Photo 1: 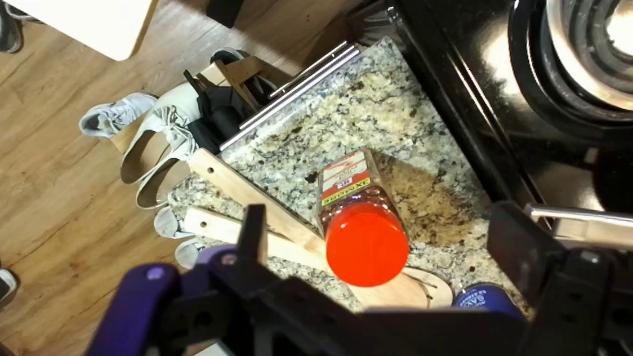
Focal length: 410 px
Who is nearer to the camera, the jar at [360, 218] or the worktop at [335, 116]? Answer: The jar
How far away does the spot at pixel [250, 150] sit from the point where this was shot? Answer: About 40.9 cm
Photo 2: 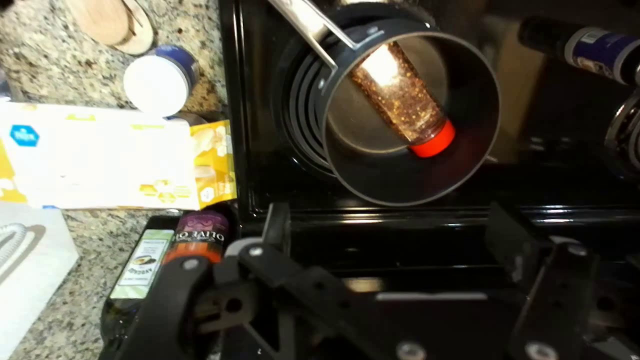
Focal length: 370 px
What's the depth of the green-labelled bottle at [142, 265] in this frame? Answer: About 49.5 cm
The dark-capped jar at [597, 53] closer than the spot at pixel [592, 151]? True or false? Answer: True
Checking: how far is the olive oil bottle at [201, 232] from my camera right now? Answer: About 50.4 cm
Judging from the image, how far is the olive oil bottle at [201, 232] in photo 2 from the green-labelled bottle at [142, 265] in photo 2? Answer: About 8.8 cm
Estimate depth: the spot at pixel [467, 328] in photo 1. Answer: About 9.2 cm
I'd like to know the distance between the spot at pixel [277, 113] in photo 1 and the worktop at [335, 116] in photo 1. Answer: About 5.7 cm
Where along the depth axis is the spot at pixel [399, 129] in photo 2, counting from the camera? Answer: About 43.2 cm
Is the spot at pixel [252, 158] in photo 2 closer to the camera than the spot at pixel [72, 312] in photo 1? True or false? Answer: True
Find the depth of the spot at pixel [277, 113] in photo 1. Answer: About 40.5 cm
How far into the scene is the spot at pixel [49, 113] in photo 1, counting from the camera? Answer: About 124.8 cm
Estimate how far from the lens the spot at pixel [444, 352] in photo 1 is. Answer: About 8.5 cm
